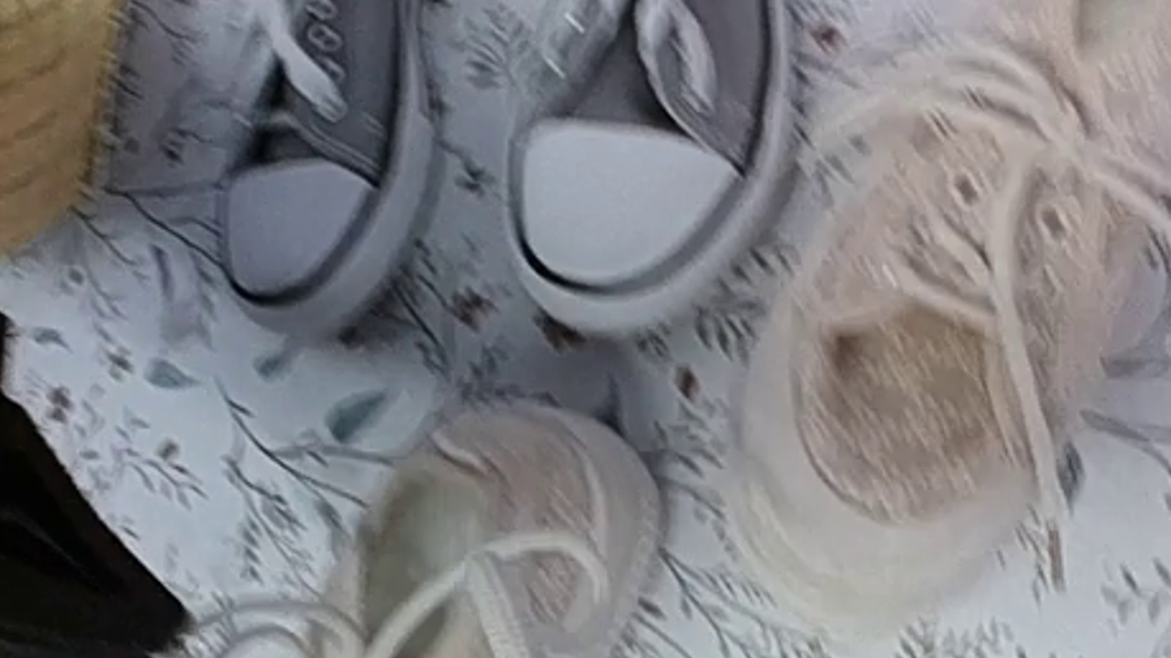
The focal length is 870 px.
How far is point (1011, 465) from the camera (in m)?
0.194
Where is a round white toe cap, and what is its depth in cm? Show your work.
Position in the image: (618, 197)
Endpoints: (521, 194), (708, 218)
Size in the image = √((708 − 521)² + (218 − 194)²) = 189 px
Actual size ≈ 5.8 cm
Depth = focal length × actual size / size in the image = 870 × 5.8 / 189 = 26.7 cm
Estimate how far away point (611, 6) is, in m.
0.255
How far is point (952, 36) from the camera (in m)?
0.273
